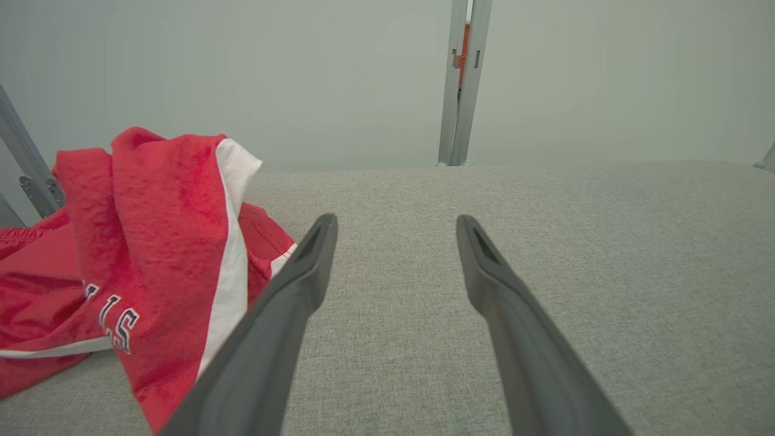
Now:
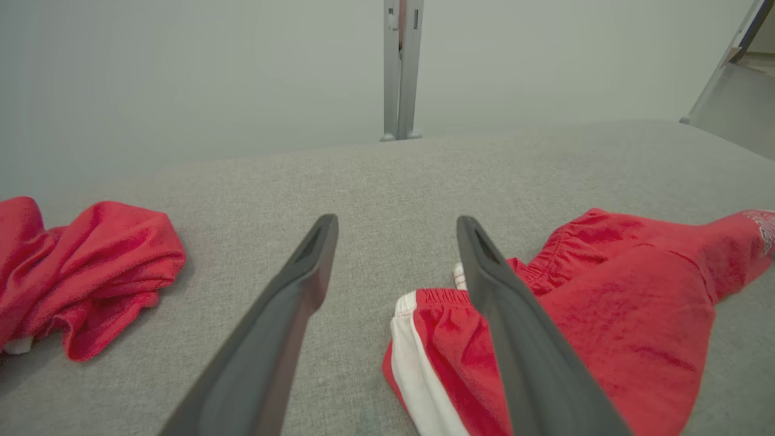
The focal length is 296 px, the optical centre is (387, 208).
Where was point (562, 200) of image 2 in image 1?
[622, 228]
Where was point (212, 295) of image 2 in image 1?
hidden
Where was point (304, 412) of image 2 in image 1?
[376, 382]
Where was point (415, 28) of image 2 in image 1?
[476, 67]
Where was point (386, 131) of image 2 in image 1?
[440, 159]
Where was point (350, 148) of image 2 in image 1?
[412, 169]
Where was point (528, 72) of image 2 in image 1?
[585, 110]
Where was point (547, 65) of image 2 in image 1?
[606, 104]
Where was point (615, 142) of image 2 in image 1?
[679, 179]
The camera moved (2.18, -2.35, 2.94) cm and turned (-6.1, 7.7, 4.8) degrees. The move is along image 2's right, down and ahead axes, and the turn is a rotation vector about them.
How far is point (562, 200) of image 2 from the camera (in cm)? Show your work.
Match in image 1: (622, 228)
Lens distortion: small
With the camera's turn undone = (622, 228) rotated by (6.1, -7.7, -4.8) degrees = (563, 180)
Parallax in y = 180 - 200 = -20 px
Pixels from centre = 180 - 208 = -28 px
Depth = (focal length * move down - pixels from centre * move ahead) / parallax = (296 * (-2.35) - (-28) * 2.94) / (-20) = (-695.6 - (-82.32)) / (-20) = -613.28 / (-20) = 30.7 cm
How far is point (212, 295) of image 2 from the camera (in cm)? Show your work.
Match in image 1: hidden, so can't triangulate
Depth by eye ≈ 21.1 cm
